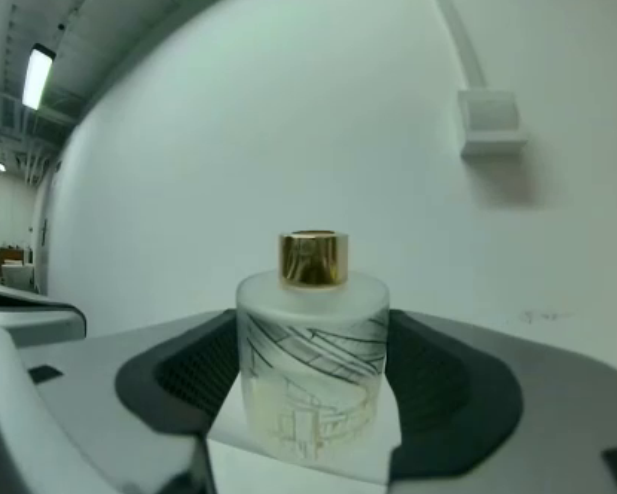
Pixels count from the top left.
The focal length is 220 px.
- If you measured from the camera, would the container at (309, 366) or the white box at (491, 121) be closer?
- the container
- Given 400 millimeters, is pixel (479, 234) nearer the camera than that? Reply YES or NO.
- YES
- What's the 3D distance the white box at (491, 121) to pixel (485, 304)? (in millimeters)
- ~235 millimeters
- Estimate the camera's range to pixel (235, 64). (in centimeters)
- ~45.0 centimeters
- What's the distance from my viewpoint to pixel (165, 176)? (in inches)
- ~20.8 inches
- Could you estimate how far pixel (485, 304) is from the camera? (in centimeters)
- ~25.1 centimeters
